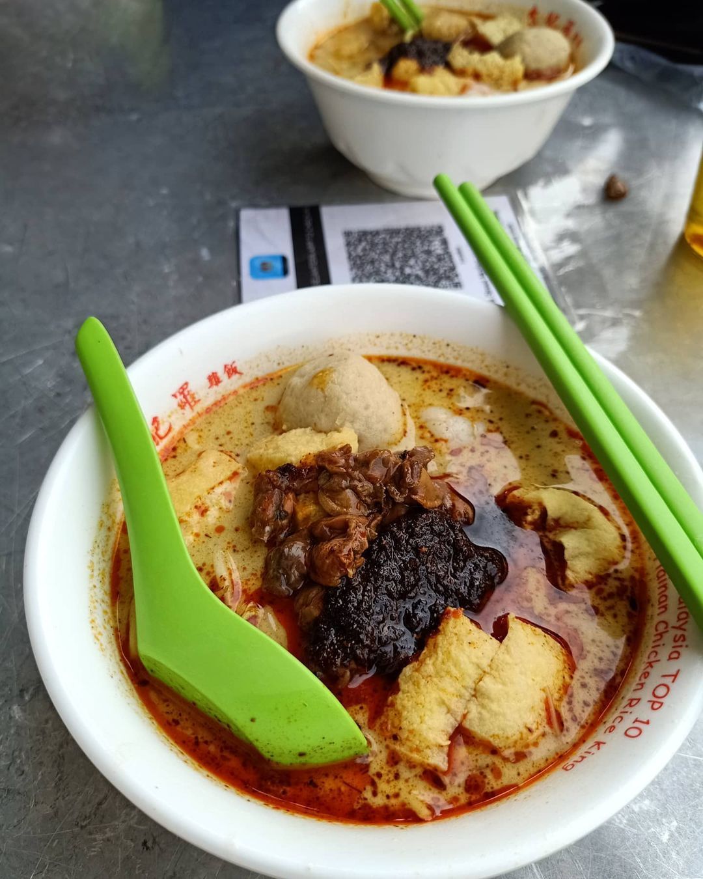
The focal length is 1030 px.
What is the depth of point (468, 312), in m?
0.353
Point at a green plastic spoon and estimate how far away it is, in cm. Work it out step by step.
Location: (195, 613)
Opposite edges: (75, 338), (293, 764)
Apparent size = sqrt((293 - 75)^2 + (764 - 338)^2) = 479 px
Physical size ≈ 12.8 cm
Depth = focal length * physical size / apparent size = 1030 * 12.8 / 479 = 27.5 cm
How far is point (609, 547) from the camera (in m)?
0.310
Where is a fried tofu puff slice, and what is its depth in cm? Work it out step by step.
Location: (437, 691)
Opposite edges: (406, 758), (471, 622)
Apparent size = sqrt((471 - 406)^2 + (758 - 622)^2) = 151 px
Physical size ≈ 4.1 cm
Depth = focal length * physical size / apparent size = 1030 * 4.1 / 151 = 28.0 cm
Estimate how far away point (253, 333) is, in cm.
35.0
